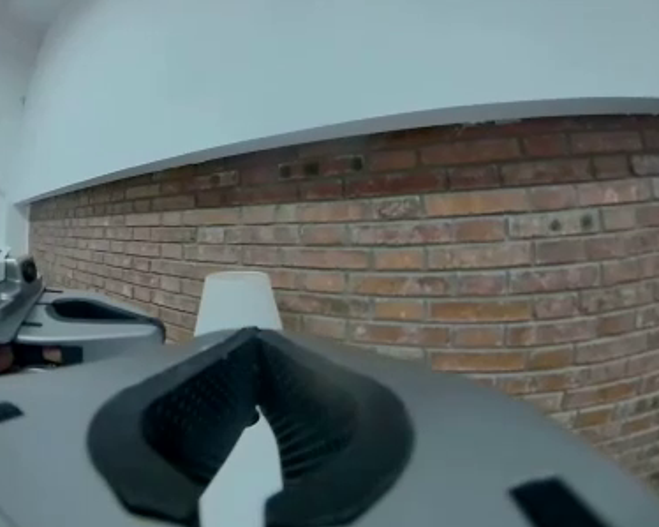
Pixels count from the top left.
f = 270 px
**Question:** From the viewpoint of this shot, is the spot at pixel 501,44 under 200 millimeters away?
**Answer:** No.

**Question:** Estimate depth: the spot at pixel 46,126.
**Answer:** 85.2 centimeters, roughly.

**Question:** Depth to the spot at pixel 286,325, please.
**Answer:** Somewhere near 71.1 centimeters.

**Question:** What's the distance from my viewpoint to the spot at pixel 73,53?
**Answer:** I'd say 73.8 centimeters.

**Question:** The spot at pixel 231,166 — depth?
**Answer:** Approximately 70.7 centimeters.

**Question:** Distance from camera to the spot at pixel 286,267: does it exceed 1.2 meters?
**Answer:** No.

